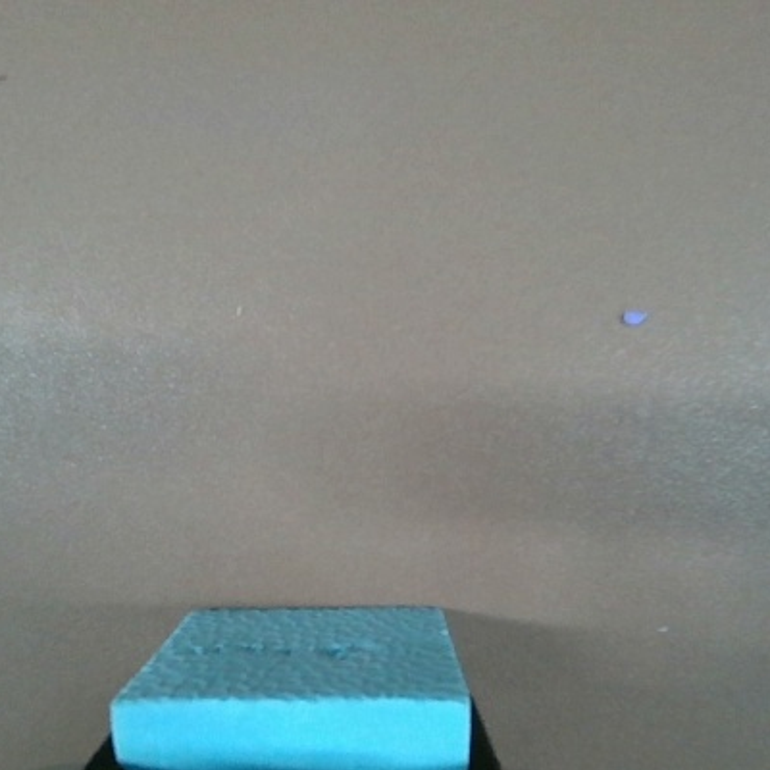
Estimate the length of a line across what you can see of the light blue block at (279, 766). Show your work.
Physical span ≈ 5.8 cm
Endpoints: (124, 766), (466, 766)
Span in pixels = 466 − 124 = 342 px
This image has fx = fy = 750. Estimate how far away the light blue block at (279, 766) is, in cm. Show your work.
Distance from the camera = focal length × physical span ÷ span in pixels = 750 × 5.8 ÷ 342 = 12.7 cm
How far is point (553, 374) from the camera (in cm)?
17.2
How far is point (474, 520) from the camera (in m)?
0.17
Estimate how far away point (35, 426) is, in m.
0.18
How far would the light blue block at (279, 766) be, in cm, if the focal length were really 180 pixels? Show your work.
Distance from the camera = focal length × physical span ÷ span in pixels = 180 × 5.8 ÷ 342 = 3.1 cm
